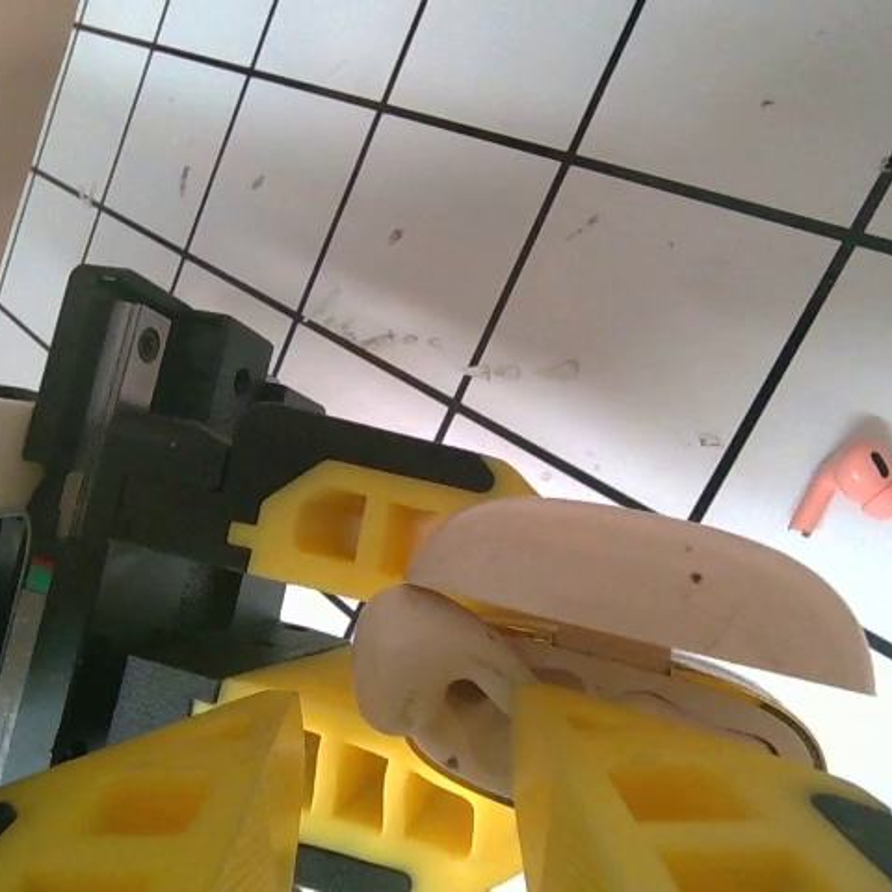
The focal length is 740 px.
(1) A hand reaching in from which edge of the photo is more likely to knock the open charging case @ (640, 599), right or left?
Solution: right
(2) Would a gripper entering from the right border of the photo reach the loose earbud @ (853, 487) sooner than one entering from the left border?
Solution: yes
(3) If a perception system reported the loose earbud @ (853, 487)'s side relative to the gripper in the camera view without error, which side would it report, right or left?
Solution: right
